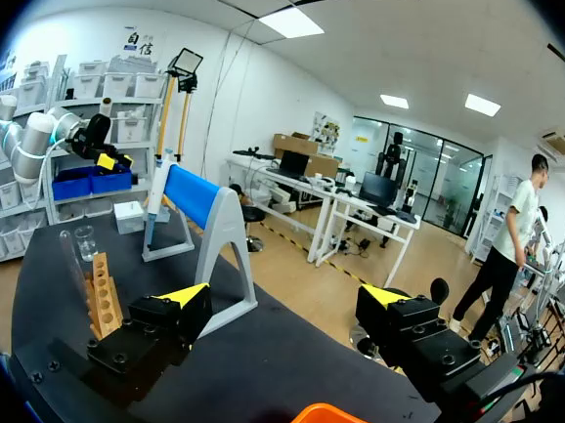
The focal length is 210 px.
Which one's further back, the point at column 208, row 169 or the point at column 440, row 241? the point at column 440, row 241
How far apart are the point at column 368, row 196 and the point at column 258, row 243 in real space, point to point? 1.23 m
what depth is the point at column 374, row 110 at 4.94 m
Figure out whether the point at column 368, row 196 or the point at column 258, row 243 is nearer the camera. the point at column 368, row 196
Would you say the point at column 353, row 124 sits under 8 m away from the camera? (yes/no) yes
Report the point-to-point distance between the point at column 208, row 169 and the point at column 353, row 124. 4.60 m
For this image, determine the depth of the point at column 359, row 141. 5.47 m
